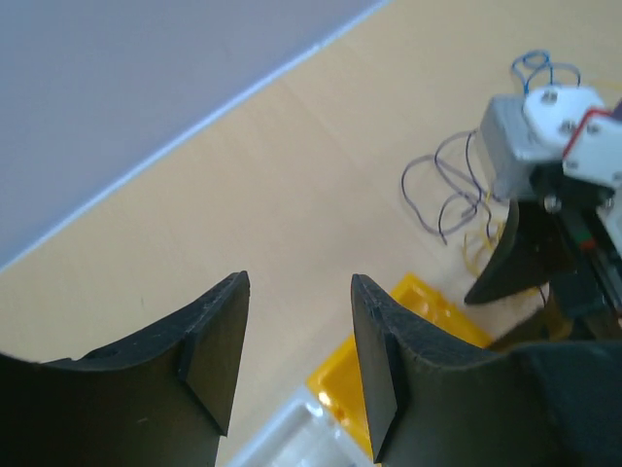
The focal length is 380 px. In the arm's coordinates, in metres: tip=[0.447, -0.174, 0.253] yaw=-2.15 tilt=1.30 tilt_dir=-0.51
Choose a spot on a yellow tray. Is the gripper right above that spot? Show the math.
Yellow tray: pixel (333, 383)
Going straight down, the gripper lands at: (363, 349)
Gap right in the picture ≈ -0.016 m
Gap up in the picture ≈ -0.033 m
Picture right, in the arm's axes = (cos(yaw), sin(yaw)) = (cos(-2.15), sin(-2.15)) = (-0.547, -0.837)
Picture up, in the arm's axes = (-sin(yaw), cos(yaw)) = (0.837, -0.547)
Move = gap right × picture right + gap up × picture up = -0.016 × (-0.547, -0.837) + (-0.033) × (0.837, -0.547) = (-0.019, 0.031) m
Target = tip + move = (0.447, -0.174) + (-0.019, 0.031) = (0.428, -0.143) m
Distance to move = √((-0.019)² + 0.031²) = 0.036 m
Lined up (within 0.02 m)? 0.036 ≥ 0.02, so no
